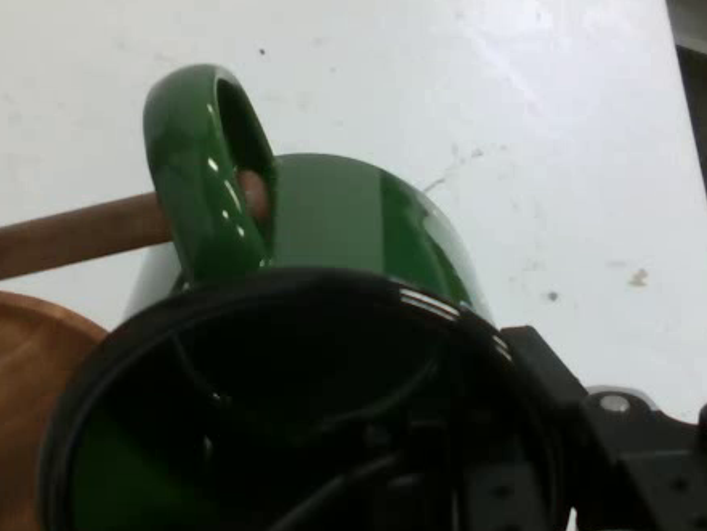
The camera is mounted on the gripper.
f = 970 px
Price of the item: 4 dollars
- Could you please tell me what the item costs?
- The item costs 4 dollars.
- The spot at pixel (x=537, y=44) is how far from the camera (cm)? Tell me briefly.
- Depth: 50.8 cm.
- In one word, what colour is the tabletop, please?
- White
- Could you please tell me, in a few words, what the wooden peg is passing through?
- The mug's handle
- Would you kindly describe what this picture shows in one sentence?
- A shiny green mug has a wooden peg through its handle, above a white surface, with part of a round wooden piece at the left and black gripper parts at the lower right.
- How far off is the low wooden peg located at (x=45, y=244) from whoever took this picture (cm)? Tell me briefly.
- Somewhere near 19.9 cm.
